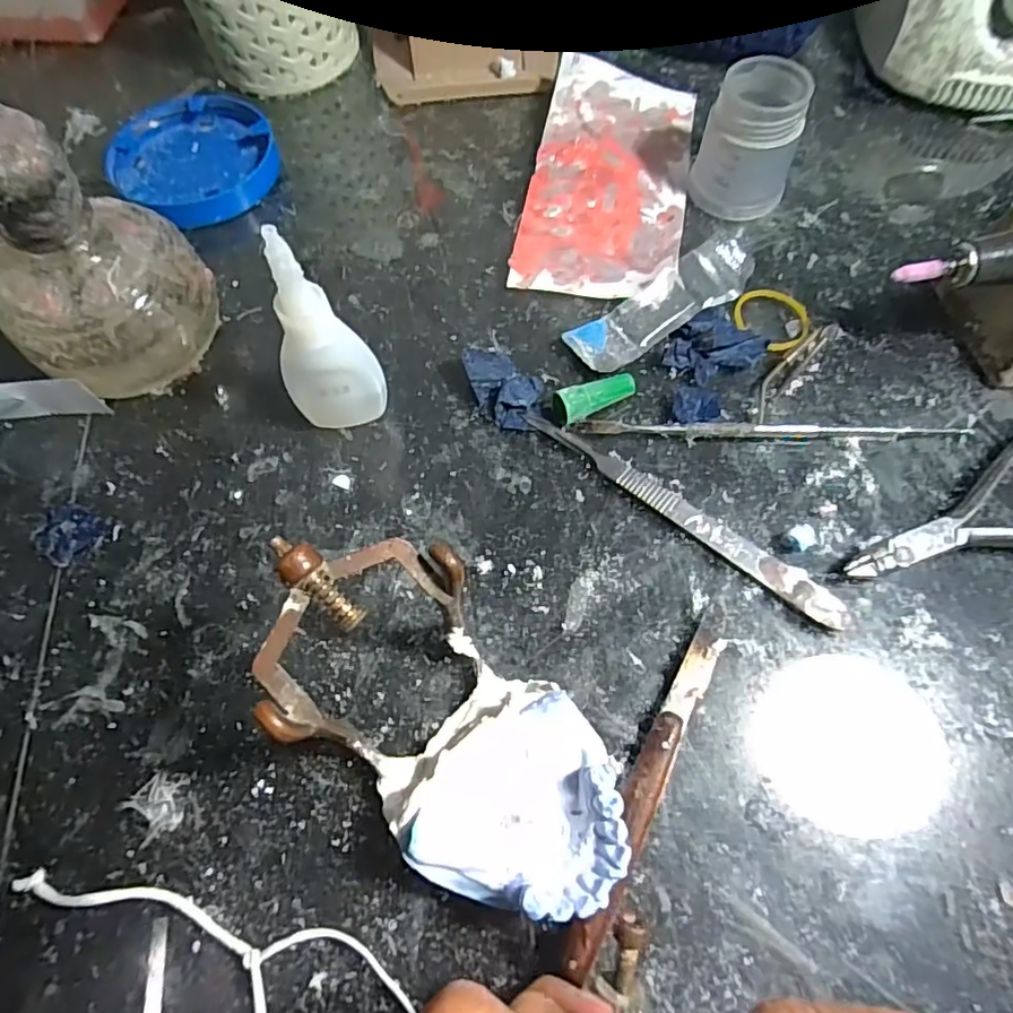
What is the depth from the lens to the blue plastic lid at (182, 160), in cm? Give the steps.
Opposite edges: (104, 160), (281, 160)
Physical size parallel to the image plane ≈ 8.8 cm
Size in pixels = 281 - 104 = 177 px
Focal length ≈ 640 px
Distance from the camera = focal length × physical size / size in pixels = 640 × 8.8 / 177 = 31.8 cm
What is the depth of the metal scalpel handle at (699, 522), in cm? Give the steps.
Opposite edges: (536, 415), (845, 629)
Physical size parallel to the image plane ≈ 14.0 cm
Size in pixels = √((845 - 536)² + (629 - 415)²) = 376 px
Distance from the camera = focal length × physical size / size in pixels = 640 × 14.0 / 376 = 23.8 cm
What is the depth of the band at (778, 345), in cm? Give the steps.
Opposite edges: (733, 321), (810, 321)
Physical size parallel to the image plane ≈ 3.3 cm
Size in pixels = 810 - 733 = 77 px
Distance from the camera = focal length × physical size / size in pixels = 640 × 3.3 / 77 = 27.4 cm
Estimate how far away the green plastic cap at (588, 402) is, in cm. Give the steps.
Opposite edges: (553, 411), (635, 383)
Physical size parallel to the image plane ≈ 3.5 cm
Size in pixels = √((635 - 553)² + (411 - 383)²) = 87 px
Distance from the camera = focal length × physical size / size in pixels = 640 × 3.5 / 87 = 25.7 cm
